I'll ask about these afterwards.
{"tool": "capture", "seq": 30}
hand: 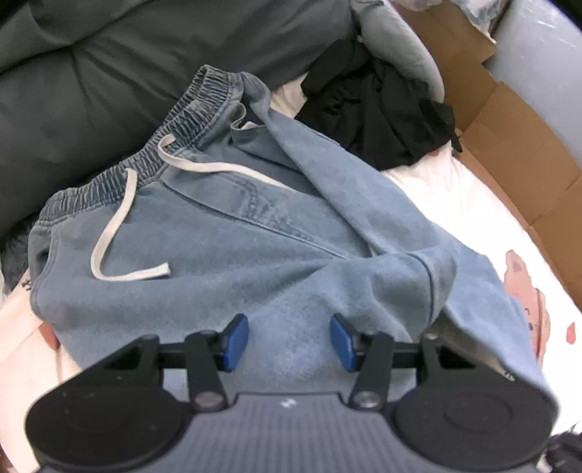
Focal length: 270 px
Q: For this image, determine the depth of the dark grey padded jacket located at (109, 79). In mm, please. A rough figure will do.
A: 204 mm
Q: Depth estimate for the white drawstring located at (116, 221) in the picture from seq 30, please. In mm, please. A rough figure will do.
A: 220 mm
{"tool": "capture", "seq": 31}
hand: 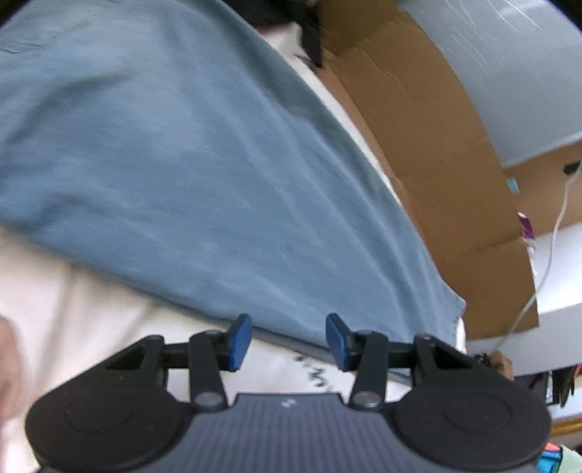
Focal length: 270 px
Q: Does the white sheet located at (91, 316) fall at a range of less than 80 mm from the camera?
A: Nope
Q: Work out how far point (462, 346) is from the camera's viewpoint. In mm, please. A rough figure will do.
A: 491 mm
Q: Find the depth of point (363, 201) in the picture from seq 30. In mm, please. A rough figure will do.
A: 242 mm
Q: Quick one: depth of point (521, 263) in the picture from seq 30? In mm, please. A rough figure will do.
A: 371 mm
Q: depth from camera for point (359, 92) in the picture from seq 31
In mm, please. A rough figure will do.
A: 555 mm
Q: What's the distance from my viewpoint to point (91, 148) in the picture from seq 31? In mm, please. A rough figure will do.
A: 120 mm
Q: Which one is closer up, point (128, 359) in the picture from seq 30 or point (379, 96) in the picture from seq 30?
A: Point (128, 359) in the picture from seq 30
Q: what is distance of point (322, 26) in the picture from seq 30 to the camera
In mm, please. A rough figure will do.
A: 304 mm
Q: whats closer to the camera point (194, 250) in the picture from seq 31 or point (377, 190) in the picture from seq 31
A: Point (194, 250) in the picture from seq 31
